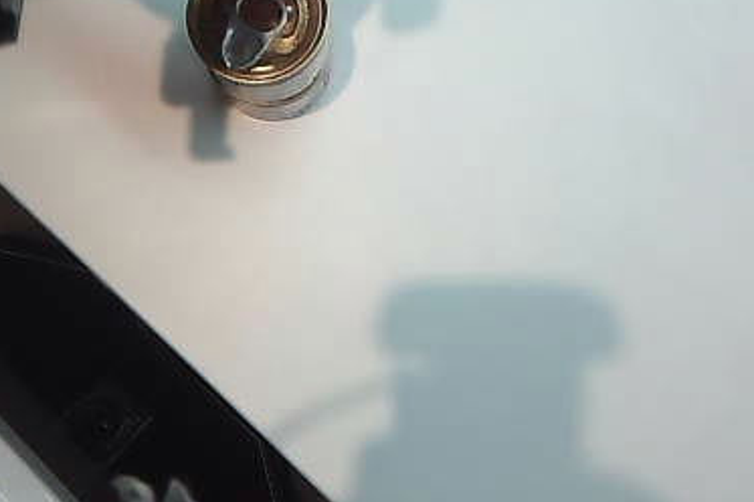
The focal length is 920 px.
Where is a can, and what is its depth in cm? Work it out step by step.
Pixel: (257, 17)
Edge pixels: (197, 51), (329, 31)
Apparent size = √((329 - 197)² + (51 - 31)²) = 134 px
Physical size ≈ 5.1 cm
Distance = focal length × physical size / apparent size = 920 × 5.1 / 134 = 35.0 cm
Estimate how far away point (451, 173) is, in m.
0.402
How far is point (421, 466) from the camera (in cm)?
38.2
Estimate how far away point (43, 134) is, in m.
0.421
